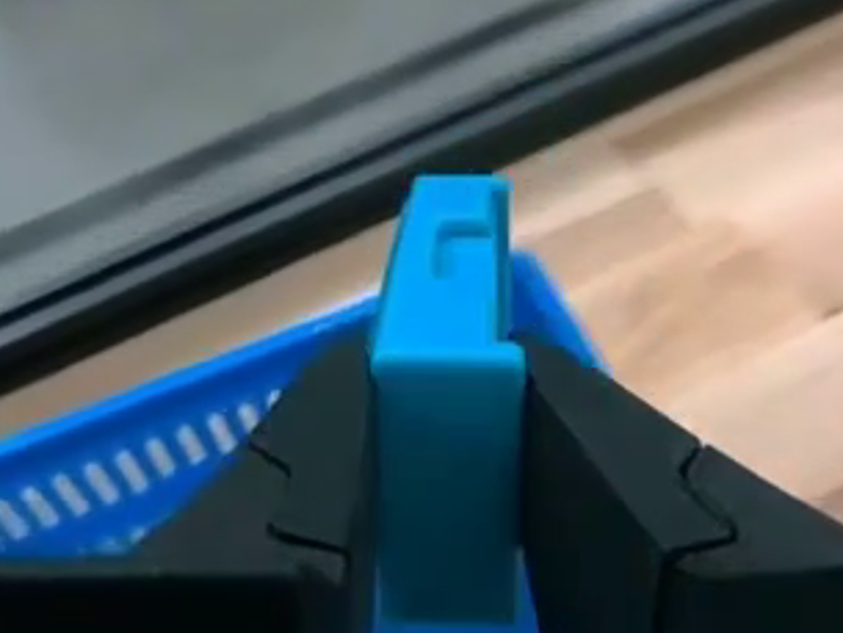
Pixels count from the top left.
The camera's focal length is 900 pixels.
1. Do you know how wide the blue block is? Reply in plain English.
1.5cm wide.
2. For this image, determine the depth of the blue block. Reply in plain English.
It's 8.6cm away.
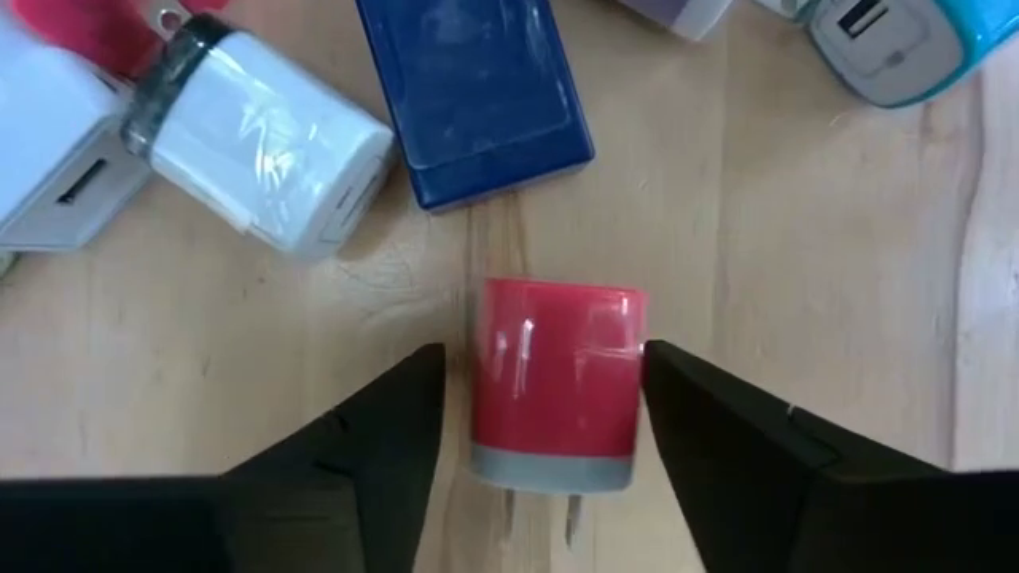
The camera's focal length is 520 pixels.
3. Do you know how wide the pink charger near column 561, row 331 is? Reply in plain English.
3.0cm wide.
4. For this image, determine the depth of the pink charger near column 561, row 331. Reply in plain English.
It's 8.8cm away.
